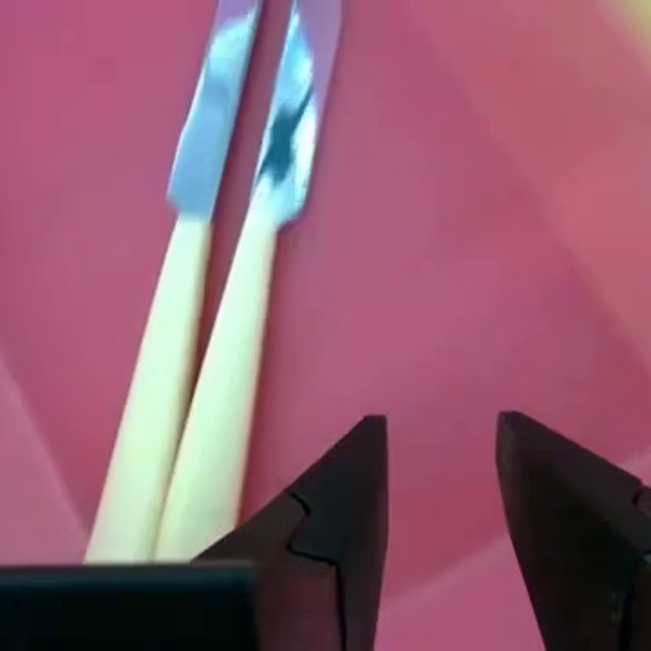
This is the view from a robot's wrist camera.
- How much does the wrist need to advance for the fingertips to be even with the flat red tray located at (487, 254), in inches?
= 3
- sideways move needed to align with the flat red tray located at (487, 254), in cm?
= right: 2
